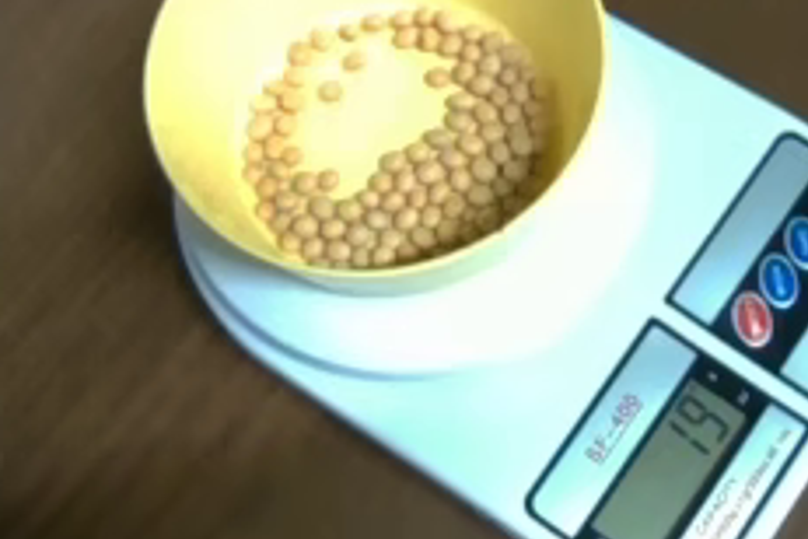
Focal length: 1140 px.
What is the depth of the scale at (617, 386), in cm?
35.3
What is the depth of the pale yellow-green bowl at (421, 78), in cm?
29.6
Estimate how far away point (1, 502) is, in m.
0.348
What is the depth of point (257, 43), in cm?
32.4
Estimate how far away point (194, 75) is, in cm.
30.7
